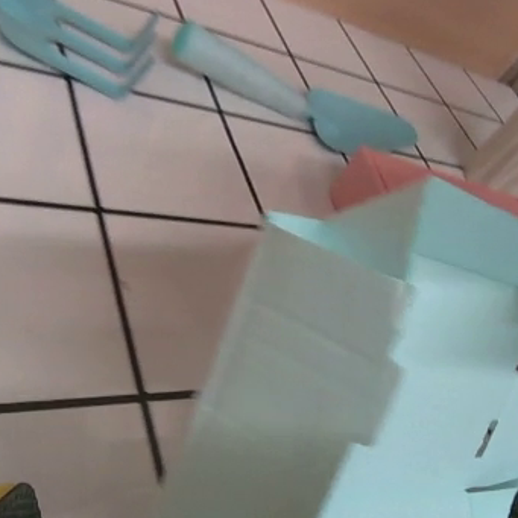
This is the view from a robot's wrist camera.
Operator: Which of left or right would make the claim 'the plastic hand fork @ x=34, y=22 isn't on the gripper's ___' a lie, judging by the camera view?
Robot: Left.
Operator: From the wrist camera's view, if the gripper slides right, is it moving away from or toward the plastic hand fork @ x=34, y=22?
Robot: Away from.
